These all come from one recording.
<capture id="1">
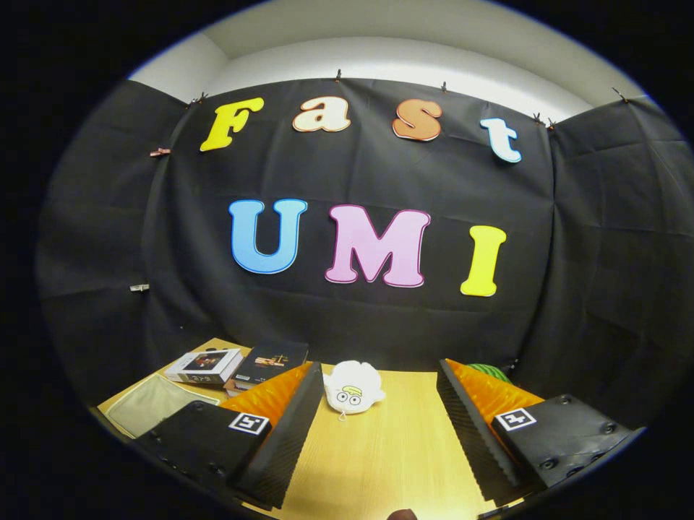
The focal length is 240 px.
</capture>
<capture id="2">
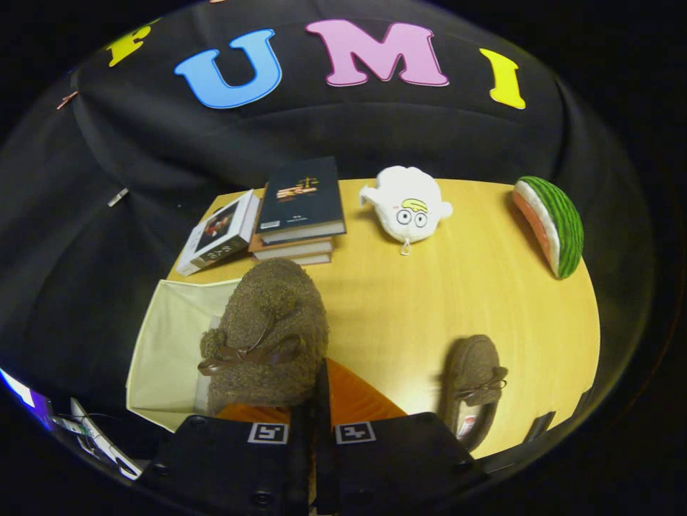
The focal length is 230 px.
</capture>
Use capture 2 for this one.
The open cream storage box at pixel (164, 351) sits 286 mm from the camera.
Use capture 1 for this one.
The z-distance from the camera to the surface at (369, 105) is 812 mm.
